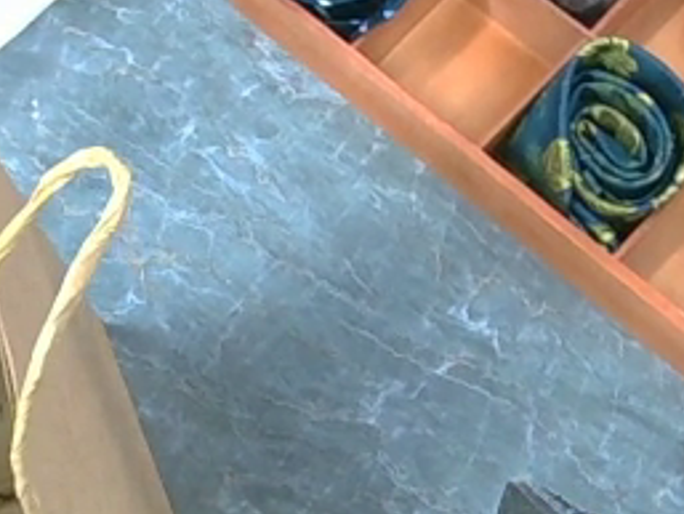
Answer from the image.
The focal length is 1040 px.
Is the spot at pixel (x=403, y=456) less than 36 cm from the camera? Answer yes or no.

no

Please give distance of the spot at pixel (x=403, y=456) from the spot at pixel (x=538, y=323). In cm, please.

9.9 cm

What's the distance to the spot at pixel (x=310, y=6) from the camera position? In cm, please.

55.9 cm

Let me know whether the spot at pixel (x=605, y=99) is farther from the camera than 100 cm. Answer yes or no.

no

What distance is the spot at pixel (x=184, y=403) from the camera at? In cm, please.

54.2 cm

